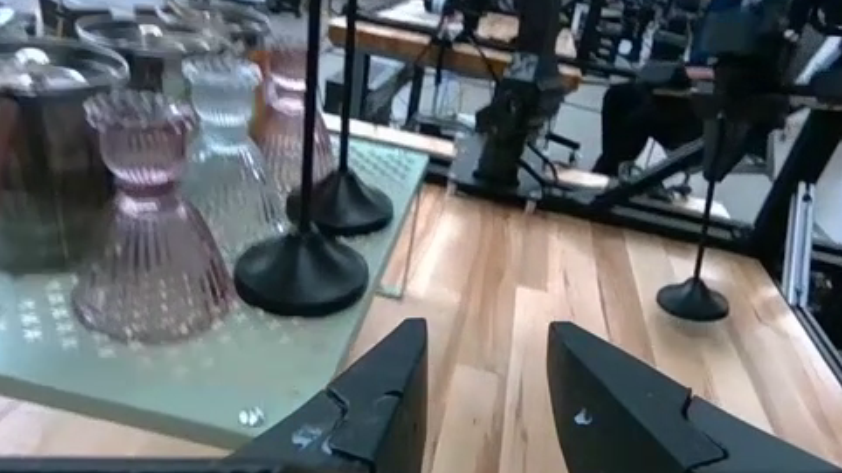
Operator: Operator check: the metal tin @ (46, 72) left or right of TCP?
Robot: left
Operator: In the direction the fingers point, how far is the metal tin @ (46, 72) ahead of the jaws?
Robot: 16.0 cm
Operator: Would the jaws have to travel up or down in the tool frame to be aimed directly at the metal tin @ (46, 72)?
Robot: up
